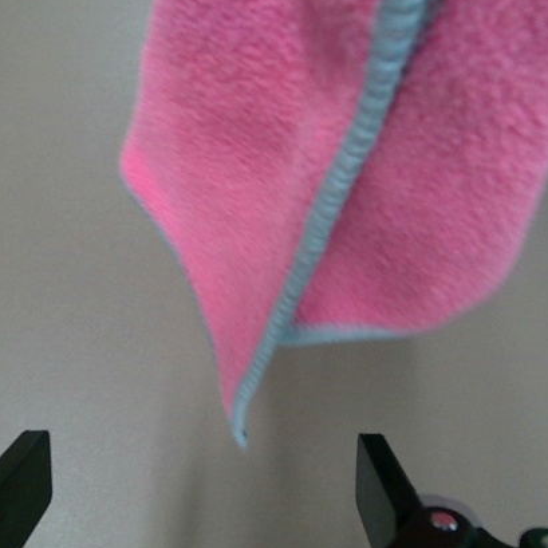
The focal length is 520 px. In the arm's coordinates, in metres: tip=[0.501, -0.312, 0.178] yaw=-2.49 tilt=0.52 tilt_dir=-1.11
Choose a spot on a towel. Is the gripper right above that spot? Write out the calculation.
Towel: at (363, 87)
Where the gripper would land: (193, 464)
Offset right in the picture: about 0.035 m
Offset up in the picture: about 0.077 m
Picture right, in the arm's axes = (cos(yaw), sin(yaw)) = (cos(-2.49), sin(-2.49)) = (-0.795, -0.606)
Picture up, in the arm's axes = (-sin(yaw), cos(yaw)) = (0.606, -0.795)
Move = offset right * picture right + offset up * picture up = 0.035 * (-0.795, -0.606) + 0.077 * (0.606, -0.795) = (0.019, -0.082) m
New position = tip + move = (0.501, -0.312) + (0.019, -0.082) = (0.520, -0.394) m
Distance to move = sqrt(0.019^2 + (-0.082)^2) = 0.084 m
Lined up (within 0.02 m)? 0.084 >= 0.02, so no
